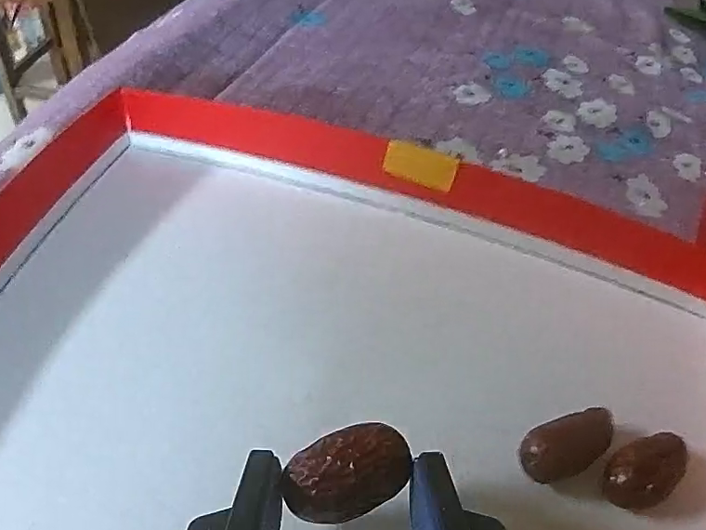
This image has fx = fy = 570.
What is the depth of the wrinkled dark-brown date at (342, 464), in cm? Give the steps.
Real size ≈ 1.9 cm
Edges: (327, 434), (367, 513)
Size in the image = √((367 - 327)² + (513 - 434)²) = 89 px
Distance = focal length × real size / size in the image = 570 × 1.9 / 89 = 12.2 cm
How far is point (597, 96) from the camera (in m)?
0.265
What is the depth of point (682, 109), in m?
0.271
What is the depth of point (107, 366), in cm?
15.6
